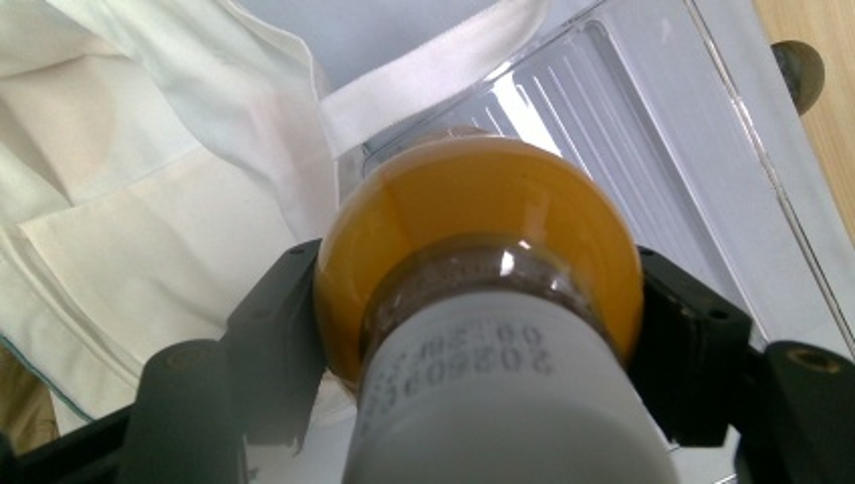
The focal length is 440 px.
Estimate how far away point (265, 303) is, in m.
0.08
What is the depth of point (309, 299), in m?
0.09
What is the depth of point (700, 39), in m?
0.25
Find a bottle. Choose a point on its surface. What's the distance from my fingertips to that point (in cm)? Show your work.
Where the fingertips would meet: pixel (461, 267), depth: about 11.2 cm
Bottle: pixel (478, 271), depth: about 7.1 cm
Ahead = object depth - fingertip depth = 7.1 - 11.2 = -4.1 cm
Right of the fingertips: about 0.0 cm
Down from the fingertips: about -0.2 cm
Total distance = sqrt(ahead^2 + right^2 + down^2) = sqrt((-4.1)^2 + 0.0^2 + (-0.2)^2) = 4.1 cm
